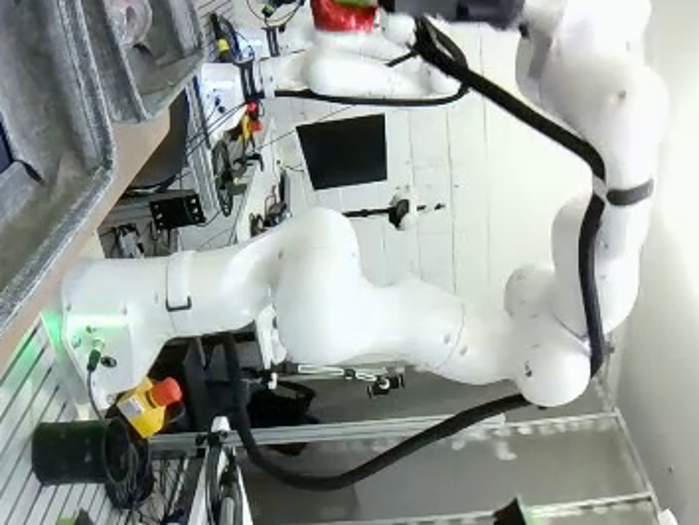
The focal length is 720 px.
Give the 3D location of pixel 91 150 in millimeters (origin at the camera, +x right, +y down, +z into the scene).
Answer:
(-206, -94, 551)

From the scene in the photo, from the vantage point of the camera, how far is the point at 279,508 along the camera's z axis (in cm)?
346.2

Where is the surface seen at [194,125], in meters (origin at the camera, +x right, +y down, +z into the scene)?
(-0.403, -0.370, 1.851)

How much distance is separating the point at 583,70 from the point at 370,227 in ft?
10.534

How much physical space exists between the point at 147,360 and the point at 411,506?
8.956 feet

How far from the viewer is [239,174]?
228.8cm

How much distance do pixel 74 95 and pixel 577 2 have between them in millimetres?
450

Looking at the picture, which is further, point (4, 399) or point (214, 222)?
point (214, 222)

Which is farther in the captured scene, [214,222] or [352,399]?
[352,399]

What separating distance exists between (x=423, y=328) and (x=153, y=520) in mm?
580

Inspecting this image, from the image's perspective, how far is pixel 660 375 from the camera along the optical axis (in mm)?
3283

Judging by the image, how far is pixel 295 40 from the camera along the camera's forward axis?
1999 mm

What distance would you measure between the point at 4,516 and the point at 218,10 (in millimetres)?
2150

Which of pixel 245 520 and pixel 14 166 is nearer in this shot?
pixel 14 166

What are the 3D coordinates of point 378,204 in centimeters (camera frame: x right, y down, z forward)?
(15.1, -30.0, 367.3)

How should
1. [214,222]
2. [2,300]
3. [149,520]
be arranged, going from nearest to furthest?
[2,300], [149,520], [214,222]

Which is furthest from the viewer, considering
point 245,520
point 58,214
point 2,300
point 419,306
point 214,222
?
point 214,222

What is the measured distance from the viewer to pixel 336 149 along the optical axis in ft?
9.630

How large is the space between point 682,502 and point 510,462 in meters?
0.931

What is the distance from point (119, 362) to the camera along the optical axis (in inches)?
36.32

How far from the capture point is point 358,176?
3.053m

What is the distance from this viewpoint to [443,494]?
11.234 ft

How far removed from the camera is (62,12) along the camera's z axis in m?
0.500
